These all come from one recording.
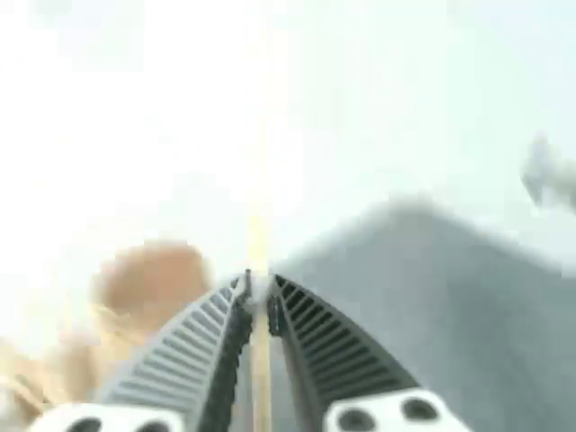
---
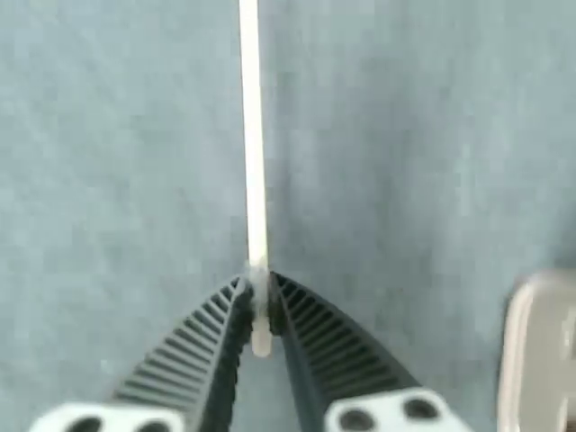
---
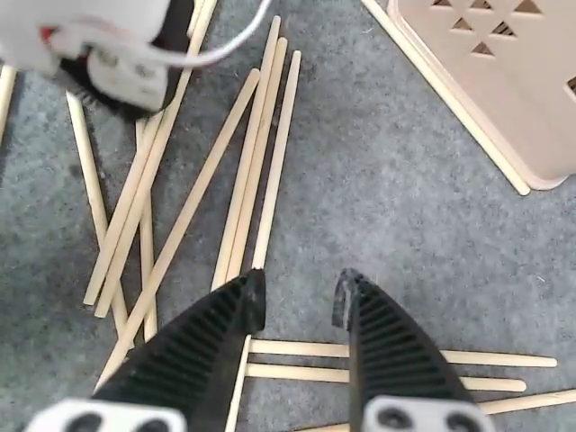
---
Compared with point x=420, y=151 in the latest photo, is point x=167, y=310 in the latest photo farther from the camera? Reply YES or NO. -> NO
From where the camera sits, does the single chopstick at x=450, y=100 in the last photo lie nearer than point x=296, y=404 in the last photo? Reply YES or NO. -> NO
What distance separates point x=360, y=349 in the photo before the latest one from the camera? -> 9.5 cm
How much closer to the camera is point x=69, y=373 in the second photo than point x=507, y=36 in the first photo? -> 42.5 cm
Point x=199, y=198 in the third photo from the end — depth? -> 48.9 cm
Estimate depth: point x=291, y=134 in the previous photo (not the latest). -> 16.8 cm
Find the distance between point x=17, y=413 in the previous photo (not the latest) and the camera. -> 13.7 cm
